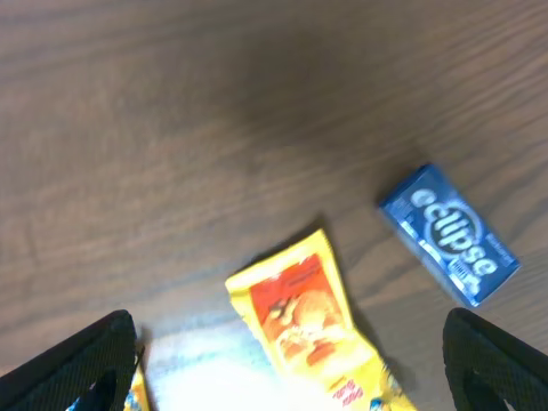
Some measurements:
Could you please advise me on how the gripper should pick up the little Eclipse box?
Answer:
Line the fingers up with its two long sides and close them gently so that it isn't crushed.
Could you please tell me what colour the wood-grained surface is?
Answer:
Brown
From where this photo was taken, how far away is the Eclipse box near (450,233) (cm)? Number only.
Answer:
20.5
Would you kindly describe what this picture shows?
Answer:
Two black gripper fingers reach in over a wood-grained surface where a small blue Eclipse box lies near a yellow packet with an orange-red picture on it, with part of another yellow item at the lower left.
